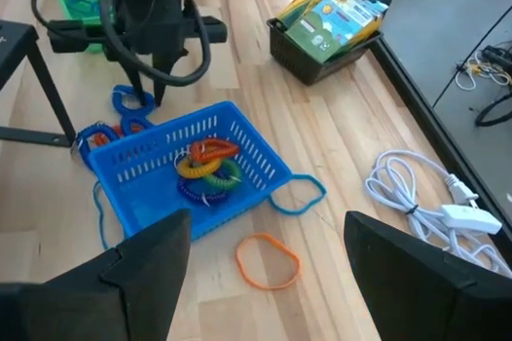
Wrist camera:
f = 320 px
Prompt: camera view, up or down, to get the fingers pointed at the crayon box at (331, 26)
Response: up

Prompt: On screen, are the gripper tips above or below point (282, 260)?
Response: above

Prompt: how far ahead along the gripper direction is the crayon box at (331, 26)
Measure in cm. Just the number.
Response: 37

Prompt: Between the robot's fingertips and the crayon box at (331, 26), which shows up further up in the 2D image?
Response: the crayon box at (331, 26)

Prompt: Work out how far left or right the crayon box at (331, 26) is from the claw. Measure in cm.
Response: right: 11

